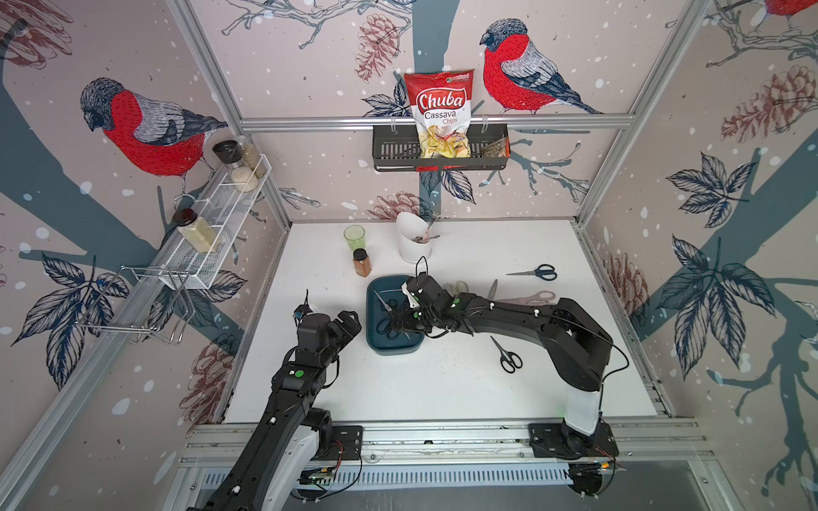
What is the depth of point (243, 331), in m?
0.99
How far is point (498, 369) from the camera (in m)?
0.87
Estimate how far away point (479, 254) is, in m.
1.13
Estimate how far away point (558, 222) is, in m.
1.22
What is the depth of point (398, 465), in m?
0.72
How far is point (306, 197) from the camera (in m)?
1.20
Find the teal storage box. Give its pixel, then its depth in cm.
(382, 292), 100.6 cm
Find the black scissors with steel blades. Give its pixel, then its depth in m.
(493, 290), 1.024 m
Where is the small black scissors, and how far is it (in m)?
(393, 325), 0.846 m
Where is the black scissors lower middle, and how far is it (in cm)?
(394, 327), 84.5 cm
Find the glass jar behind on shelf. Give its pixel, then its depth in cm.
(251, 155), 86.2 cm
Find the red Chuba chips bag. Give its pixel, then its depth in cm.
(442, 117), 83.9 cm
